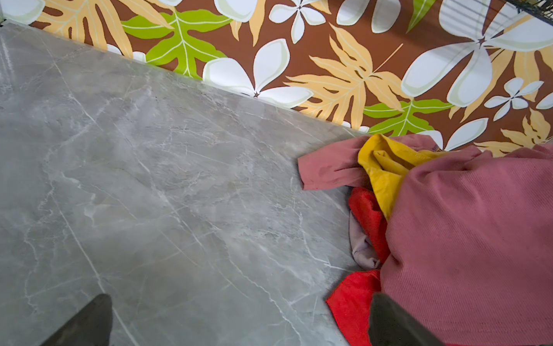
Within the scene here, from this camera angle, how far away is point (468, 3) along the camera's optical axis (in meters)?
0.473

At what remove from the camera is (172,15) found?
41.6 cm

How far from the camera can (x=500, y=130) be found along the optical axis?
69.1 cm

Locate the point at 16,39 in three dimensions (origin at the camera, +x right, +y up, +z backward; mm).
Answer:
(-389, 187, -331)

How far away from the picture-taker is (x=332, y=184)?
40.9cm

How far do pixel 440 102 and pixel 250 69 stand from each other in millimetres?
420

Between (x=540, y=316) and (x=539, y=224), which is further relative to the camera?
(x=539, y=224)

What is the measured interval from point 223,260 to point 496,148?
30.26 inches

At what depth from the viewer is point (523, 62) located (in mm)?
568

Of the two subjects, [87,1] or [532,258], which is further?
[87,1]

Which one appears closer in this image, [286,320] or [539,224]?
[286,320]

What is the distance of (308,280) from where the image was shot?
0.307 m

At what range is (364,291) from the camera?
1.035 feet

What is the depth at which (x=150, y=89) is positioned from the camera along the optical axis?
39.0cm

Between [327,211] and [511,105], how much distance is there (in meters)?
0.536

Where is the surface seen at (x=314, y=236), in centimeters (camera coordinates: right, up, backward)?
(4.6, -7.6, -35.1)

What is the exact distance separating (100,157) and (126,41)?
0.266 metres
